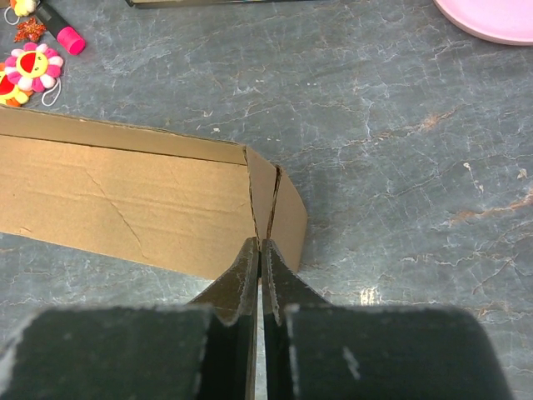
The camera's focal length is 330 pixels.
[request] The box at (156,197) stays put while the pink plate at (500,21) is moved to it. Is that move closer to the camera or farther from the camera?
[reply] Closer
[request] Going by the photo, to move the pink plate at (500,21) to where the box at (156,197) is, would you go right or left?
[reply] Left
[request] In the image, should the box at (156,197) move up or down to reach the pink plate at (500,21)?
[reply] Up
